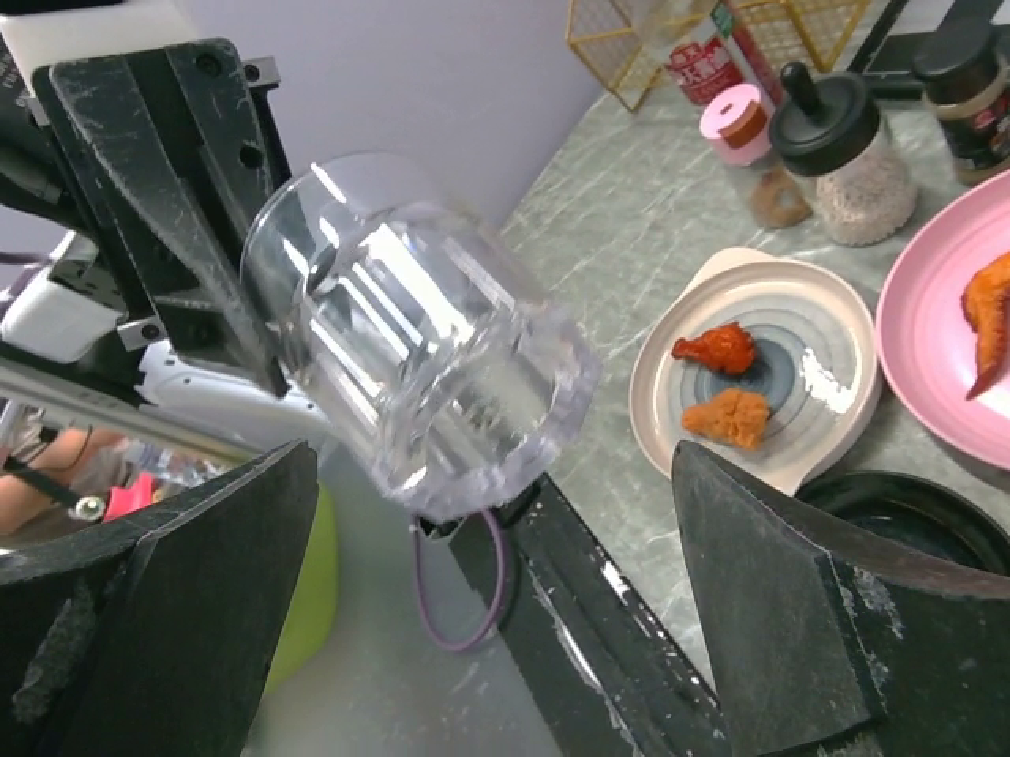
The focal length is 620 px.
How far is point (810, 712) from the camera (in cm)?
7.9
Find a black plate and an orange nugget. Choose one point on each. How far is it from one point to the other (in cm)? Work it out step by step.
Black plate: pixel (903, 508), depth ~ 34.8 cm
Orange nugget: pixel (734, 417), depth ~ 41.4 cm
Difference across the image ~ 8.8 cm
Depth difference = 41.4 - 34.8 = 6.6 cm
Straight-line distance = sqrt(difference across the image**2 + depth difference**2) = sqrt(8.8**2 + 6.6**2) = 11.0 cm
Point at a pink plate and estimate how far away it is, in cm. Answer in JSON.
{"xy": [923, 335], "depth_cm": 38.5}
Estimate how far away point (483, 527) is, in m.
0.596
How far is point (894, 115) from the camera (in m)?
0.470
